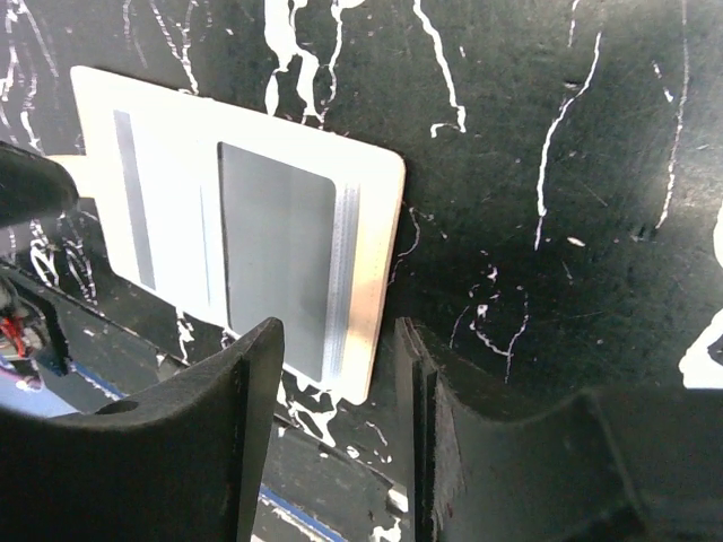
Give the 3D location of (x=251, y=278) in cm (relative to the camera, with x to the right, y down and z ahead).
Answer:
(-4.4, 0.1, 17.7)

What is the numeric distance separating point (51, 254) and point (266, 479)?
197 mm

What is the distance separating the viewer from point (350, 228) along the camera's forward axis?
5.74 inches

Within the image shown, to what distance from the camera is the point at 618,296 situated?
0.394 feet

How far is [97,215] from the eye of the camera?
0.23 m

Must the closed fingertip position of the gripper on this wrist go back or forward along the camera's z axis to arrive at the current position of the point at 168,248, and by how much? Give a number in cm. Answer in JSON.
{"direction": "forward", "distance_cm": 5.0}

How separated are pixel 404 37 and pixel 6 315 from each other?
39.0 centimetres

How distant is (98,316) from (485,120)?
27.7 centimetres

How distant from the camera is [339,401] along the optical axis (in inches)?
7.79

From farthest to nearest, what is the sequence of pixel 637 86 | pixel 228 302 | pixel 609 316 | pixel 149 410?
pixel 228 302
pixel 609 316
pixel 637 86
pixel 149 410

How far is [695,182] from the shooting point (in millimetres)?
101

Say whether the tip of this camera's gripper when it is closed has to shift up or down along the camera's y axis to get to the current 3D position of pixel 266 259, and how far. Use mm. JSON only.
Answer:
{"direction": "up", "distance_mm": 23}

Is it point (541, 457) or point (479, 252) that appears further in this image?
point (479, 252)

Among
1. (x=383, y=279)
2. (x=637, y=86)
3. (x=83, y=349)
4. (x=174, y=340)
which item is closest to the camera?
(x=637, y=86)

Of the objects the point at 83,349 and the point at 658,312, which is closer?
the point at 658,312

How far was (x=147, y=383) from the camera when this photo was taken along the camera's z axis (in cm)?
29.5

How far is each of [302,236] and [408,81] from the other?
0.202 feet

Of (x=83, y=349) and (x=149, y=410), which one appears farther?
(x=83, y=349)

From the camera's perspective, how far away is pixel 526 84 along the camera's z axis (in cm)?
11.0

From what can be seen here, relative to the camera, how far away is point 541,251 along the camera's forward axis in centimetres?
12.6

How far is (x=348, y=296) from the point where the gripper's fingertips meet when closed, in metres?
0.01

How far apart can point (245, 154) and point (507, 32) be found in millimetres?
92

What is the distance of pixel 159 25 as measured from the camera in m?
0.16

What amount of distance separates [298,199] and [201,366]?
2.82 inches

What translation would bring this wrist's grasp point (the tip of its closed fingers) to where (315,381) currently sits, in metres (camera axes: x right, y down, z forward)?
(-0.011, 0.027, 0.034)

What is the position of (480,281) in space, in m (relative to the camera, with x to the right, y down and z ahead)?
(0.037, 0.002, 0.139)

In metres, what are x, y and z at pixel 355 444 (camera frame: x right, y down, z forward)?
(-0.003, 0.078, 0.205)
